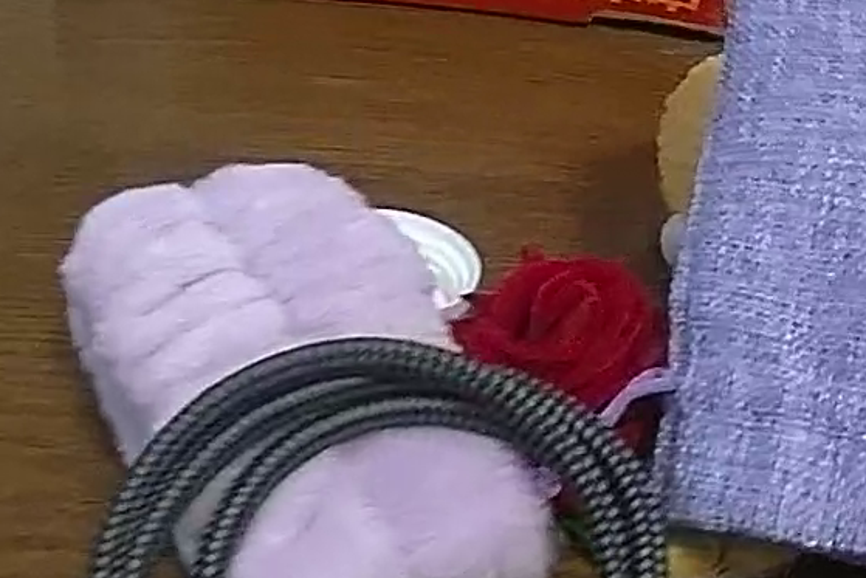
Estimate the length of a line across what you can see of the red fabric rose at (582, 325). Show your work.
Real span ≈ 3.6 cm
Endpoints: (489, 285), (662, 361)
Apparent span = √((662 - 489)² + (361 - 285)²) = 189 px
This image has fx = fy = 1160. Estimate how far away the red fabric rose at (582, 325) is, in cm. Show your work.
Distance from the camera = focal length · real span / apparent span = 1160 · 3.6 / 189 = 22.1 cm
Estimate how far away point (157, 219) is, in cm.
20.3
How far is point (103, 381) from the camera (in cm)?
19.8
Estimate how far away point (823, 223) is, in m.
0.197
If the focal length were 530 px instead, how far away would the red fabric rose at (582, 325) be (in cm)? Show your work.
Distance from the camera = focal length · real span / apparent span = 530 · 3.6 / 189 = 10.1 cm
